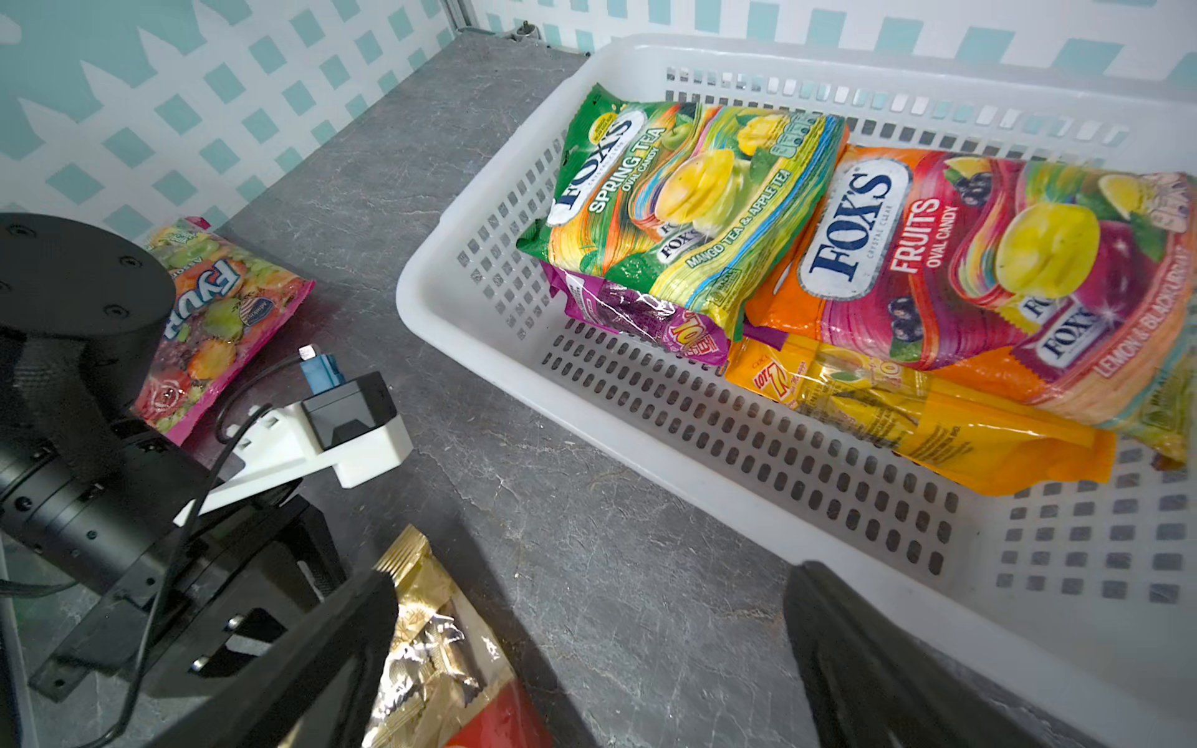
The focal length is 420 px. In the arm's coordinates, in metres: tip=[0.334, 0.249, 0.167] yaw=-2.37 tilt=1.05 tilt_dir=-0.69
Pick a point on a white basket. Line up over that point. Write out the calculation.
White basket: pixel (453, 350)
Spot straight below the gripper: (645, 635)
Gap right in the image ≈ -0.079 m
Gap up in the image ≈ 0.108 m
Image right, in the arm's axes = (cos(yaw), sin(yaw)) = (cos(-2.37), sin(-2.37)) = (-0.717, -0.697)
Image up, in the arm's axes = (-sin(yaw), cos(yaw)) = (0.697, -0.717)
Move = gap right * image right + gap up * image up = -0.079 * (-0.717, -0.697) + 0.108 * (0.697, -0.717) = (0.132, -0.022) m
New position = tip + move = (0.334, 0.249) + (0.132, -0.022) = (0.466, 0.227) m
Length of the move = sqrt(0.132^2 + (-0.022)^2) = 0.134 m
Lined up before the move (within 0.02 m)? 0.134 >= 0.02, so no
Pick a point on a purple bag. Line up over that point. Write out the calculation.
Purple bag: pixel (634, 316)
Spot straight below the gripper: (645, 635)
Gap right in the image ≈ 0.007 m, ignoring height (the point only appears left of the landing spot because of the viewpoint)
Gap up in the image ≈ 0.155 m
Image right, in the arm's axes = (cos(yaw), sin(yaw)) = (cos(-2.37), sin(-2.37)) = (-0.717, -0.697)
Image up, in the arm's axes = (-sin(yaw), cos(yaw)) = (0.697, -0.717)
Move = gap right * image right + gap up * image up = 0.007 * (-0.717, -0.697) + 0.155 * (0.697, -0.717) = (0.103, -0.116) m
New position = tip + move = (0.334, 0.249) + (0.103, -0.116) = (0.437, 0.133) m
Length of the move = sqrt(0.103^2 + (-0.116)^2) = 0.155 m
Lined up before the move (within 0.02 m)? 0.155 >= 0.02, so no
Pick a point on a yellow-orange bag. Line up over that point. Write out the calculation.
Yellow-orange bag: pixel (908, 409)
Spot straight below the gripper: (645, 635)
Gap right in the image ≈ 0.136 m
Gap up in the image ≈ 0.085 m
Image right, in the arm's axes = (cos(yaw), sin(yaw)) = (cos(-2.37), sin(-2.37)) = (-0.717, -0.697)
Image up, in the arm's axes = (-sin(yaw), cos(yaw)) = (0.697, -0.717)
Move = gap right * image right + gap up * image up = 0.136 * (-0.717, -0.697) + 0.085 * (0.697, -0.717) = (-0.038, -0.156) m
New position = tip + move = (0.334, 0.249) + (-0.038, -0.156) = (0.296, 0.093) m
Length of the move = sqrt((-0.038)^2 + (-0.156)^2) = 0.161 m
Lined up before the move (within 0.02 m)? 0.161 >= 0.02, so no
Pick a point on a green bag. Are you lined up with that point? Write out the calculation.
Green bag: pixel (681, 194)
Spot straight below the gripper: (645, 635)
Gap right in the image ≈ 0.040 m
Gap up in the image ≈ 0.196 m
Image right, in the arm's axes = (cos(yaw), sin(yaw)) = (cos(-2.37), sin(-2.37)) = (-0.717, -0.697)
Image up, in the arm's axes = (-sin(yaw), cos(yaw)) = (0.697, -0.717)
Move = gap right * image right + gap up * image up = 0.040 * (-0.717, -0.697) + 0.196 * (0.697, -0.717) = (0.108, -0.168) m
New position = tip + move = (0.334, 0.249) + (0.108, -0.168) = (0.442, 0.081) m
Length of the move = sqrt(0.108^2 + (-0.168)^2) = 0.200 m
Lined up (within 0.02 m)? 0.200 >= 0.02, so no
